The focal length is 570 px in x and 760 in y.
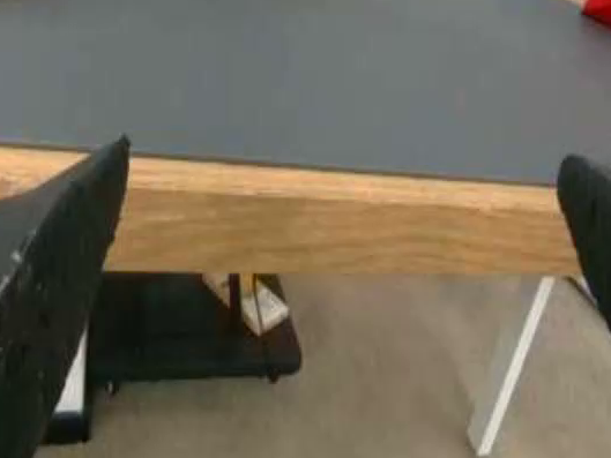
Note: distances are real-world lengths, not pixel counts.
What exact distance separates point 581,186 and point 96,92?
0.173m

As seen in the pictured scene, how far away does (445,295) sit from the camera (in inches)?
68.22

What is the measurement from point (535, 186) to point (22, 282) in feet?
0.707

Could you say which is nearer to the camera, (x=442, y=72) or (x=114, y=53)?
(x=114, y=53)

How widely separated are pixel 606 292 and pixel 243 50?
0.209 m

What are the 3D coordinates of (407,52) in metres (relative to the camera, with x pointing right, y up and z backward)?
(0.063, 0.082, -0.344)

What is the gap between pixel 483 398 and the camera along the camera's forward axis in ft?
4.293

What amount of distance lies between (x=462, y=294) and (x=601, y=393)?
0.419 m

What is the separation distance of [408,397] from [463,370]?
0.673 ft

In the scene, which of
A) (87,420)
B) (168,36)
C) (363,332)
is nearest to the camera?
(168,36)

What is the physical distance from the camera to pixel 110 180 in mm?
121

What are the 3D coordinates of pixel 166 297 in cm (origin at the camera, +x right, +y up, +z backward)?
(-34.2, -12.5, -140.3)

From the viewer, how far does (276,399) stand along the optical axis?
51.72 inches

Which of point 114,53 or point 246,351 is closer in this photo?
point 114,53

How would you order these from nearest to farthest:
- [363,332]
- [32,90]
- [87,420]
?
[32,90]
[87,420]
[363,332]

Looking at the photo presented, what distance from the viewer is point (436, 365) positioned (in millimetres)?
1512

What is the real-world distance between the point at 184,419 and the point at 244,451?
140 millimetres

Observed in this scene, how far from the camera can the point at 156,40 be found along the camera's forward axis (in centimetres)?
26.8

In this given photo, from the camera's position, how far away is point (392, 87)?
0.291 m

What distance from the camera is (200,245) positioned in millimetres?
201

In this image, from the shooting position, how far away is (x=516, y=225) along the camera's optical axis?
239 mm

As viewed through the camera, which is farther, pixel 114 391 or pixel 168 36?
pixel 114 391

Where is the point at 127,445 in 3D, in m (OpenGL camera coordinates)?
(-0.355, -0.325, -1.146)
